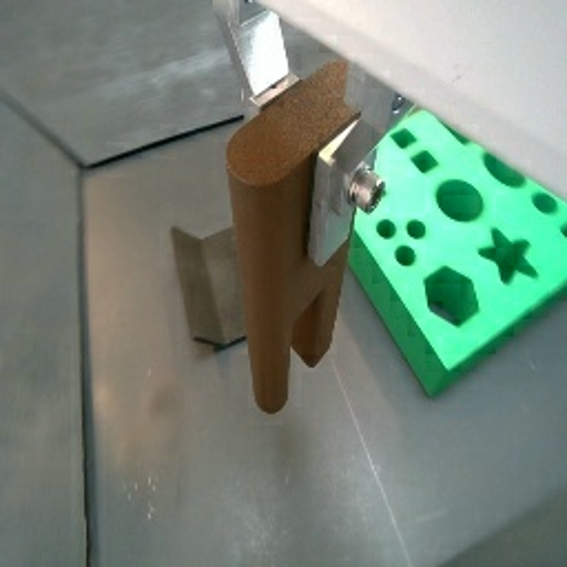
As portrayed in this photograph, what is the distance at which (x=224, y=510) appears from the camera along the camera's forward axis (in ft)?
0.993

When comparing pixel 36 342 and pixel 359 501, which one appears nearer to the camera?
pixel 359 501

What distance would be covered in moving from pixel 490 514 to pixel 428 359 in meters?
0.107

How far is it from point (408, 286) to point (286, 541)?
0.675 ft

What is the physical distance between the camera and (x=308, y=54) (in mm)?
556

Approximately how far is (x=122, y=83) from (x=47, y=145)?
0.411 ft

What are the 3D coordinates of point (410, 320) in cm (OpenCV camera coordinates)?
(12.6, 2.4, 32.6)

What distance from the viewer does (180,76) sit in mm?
523

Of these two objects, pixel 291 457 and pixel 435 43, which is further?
pixel 291 457

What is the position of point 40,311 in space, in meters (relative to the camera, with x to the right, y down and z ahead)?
(-0.248, 0.020, 0.360)

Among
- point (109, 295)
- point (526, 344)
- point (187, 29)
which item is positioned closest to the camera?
point (526, 344)

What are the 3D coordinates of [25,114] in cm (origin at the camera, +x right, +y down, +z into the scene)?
(-35.6, -18.2, 48.5)

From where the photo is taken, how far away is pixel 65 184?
47.5cm

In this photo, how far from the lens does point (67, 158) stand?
503mm

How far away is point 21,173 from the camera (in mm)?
432

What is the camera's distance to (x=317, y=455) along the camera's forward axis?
31.9 centimetres

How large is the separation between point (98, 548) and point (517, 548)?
0.339m

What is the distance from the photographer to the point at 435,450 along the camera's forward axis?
1.036ft

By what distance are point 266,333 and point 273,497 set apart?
6.92 inches

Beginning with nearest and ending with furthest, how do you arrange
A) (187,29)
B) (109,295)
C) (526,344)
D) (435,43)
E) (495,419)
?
(435,43) → (495,419) → (526,344) → (109,295) → (187,29)

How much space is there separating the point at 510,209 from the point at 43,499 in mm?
496

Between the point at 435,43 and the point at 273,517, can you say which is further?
the point at 273,517

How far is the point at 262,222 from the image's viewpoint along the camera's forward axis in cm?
13.1
